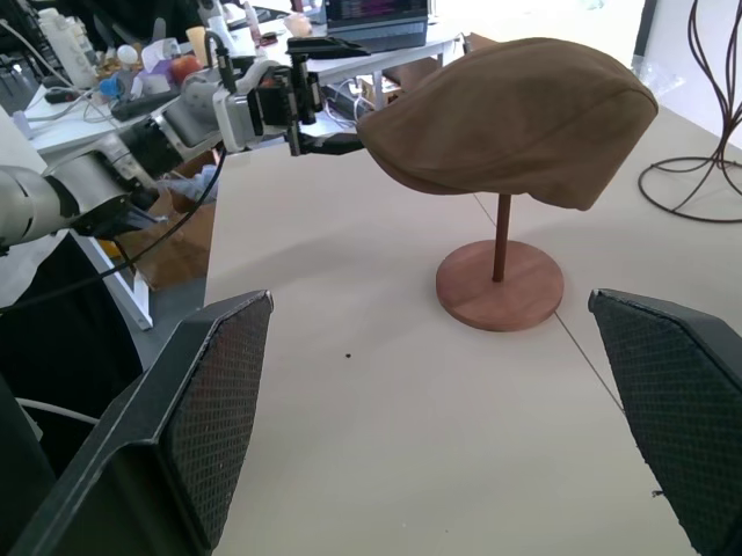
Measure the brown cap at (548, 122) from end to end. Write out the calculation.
True size ~ 20.1 cm
Edge pixels: (389, 106), (643, 132)
Apparent size = sqrt((643 - 389)**2 + (132 - 106)**2) = 255 px
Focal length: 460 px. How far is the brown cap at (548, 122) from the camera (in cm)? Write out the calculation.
Distance from the camera = focal length * true size / apparent size = 460 * 20.1 / 255 = 36.3 cm
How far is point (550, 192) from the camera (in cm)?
37.5
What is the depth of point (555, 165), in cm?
35.8
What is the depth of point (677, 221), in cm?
57.1
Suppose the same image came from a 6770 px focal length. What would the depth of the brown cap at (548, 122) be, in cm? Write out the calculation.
Distance from the camera = focal length * true size / apparent size = 6770 * 20.1 / 255 = 533.6 cm
